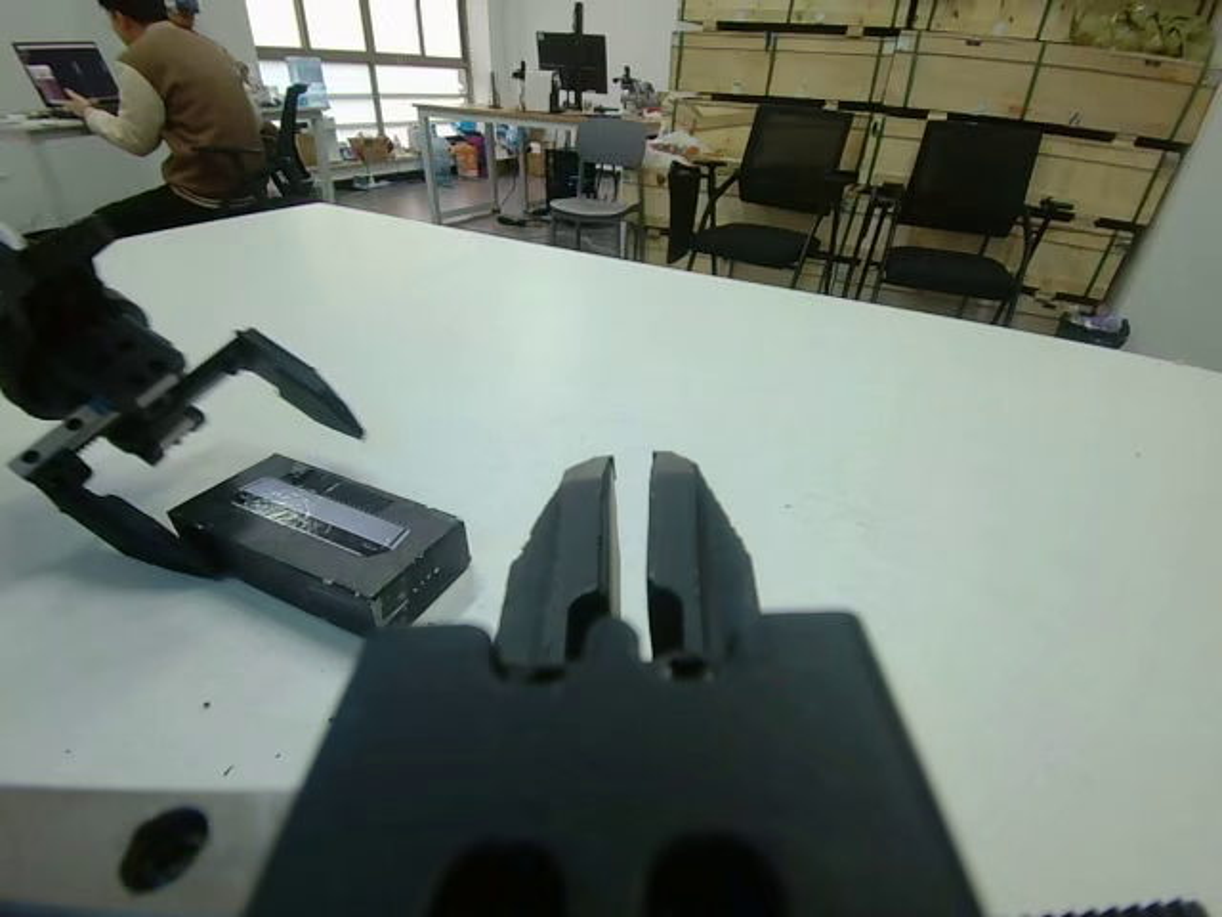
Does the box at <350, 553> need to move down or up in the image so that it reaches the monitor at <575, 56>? up
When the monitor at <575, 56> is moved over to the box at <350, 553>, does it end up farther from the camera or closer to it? closer
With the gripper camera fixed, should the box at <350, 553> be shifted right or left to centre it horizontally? right
